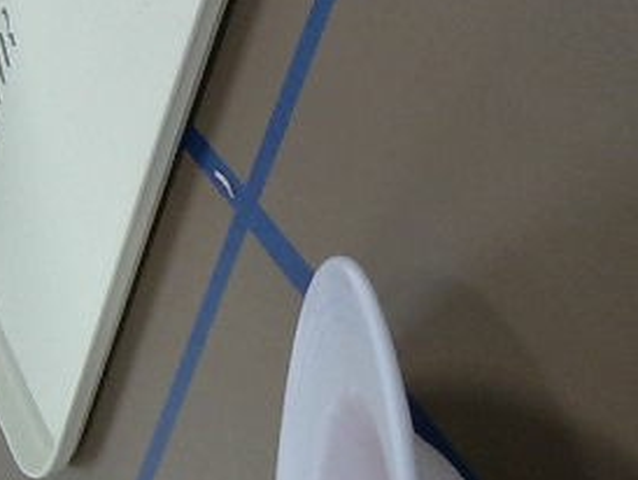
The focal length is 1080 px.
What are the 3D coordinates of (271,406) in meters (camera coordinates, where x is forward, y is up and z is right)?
(0.354, -0.055, -0.016)

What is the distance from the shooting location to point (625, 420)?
0.777 ft

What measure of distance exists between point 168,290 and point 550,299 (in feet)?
0.634

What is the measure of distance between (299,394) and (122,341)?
169 mm

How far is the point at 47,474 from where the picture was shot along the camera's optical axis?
47.2 cm

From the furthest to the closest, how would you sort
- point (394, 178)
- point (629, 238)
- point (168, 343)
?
point (168, 343) → point (394, 178) → point (629, 238)

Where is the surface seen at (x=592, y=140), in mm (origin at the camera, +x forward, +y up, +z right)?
(247, 23, 63)

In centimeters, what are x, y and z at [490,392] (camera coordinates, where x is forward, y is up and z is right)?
(27.1, -3.8, 4.3)

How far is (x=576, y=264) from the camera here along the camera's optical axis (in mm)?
250

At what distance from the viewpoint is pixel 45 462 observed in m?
0.482

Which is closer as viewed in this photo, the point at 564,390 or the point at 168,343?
the point at 564,390

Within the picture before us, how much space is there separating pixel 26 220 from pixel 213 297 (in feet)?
0.581

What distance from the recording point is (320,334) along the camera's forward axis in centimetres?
27.4

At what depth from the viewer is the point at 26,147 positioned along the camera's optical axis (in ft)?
1.731

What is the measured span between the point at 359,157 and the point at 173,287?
121mm

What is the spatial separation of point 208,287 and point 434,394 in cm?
12.5

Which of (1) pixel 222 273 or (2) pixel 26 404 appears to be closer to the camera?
(1) pixel 222 273

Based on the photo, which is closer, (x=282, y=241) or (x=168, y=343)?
(x=282, y=241)

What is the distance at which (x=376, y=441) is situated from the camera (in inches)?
10.22

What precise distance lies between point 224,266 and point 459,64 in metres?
0.131

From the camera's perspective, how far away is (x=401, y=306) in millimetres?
301

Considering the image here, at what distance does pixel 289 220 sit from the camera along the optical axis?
0.347 metres

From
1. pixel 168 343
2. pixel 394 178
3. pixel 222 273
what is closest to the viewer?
pixel 394 178
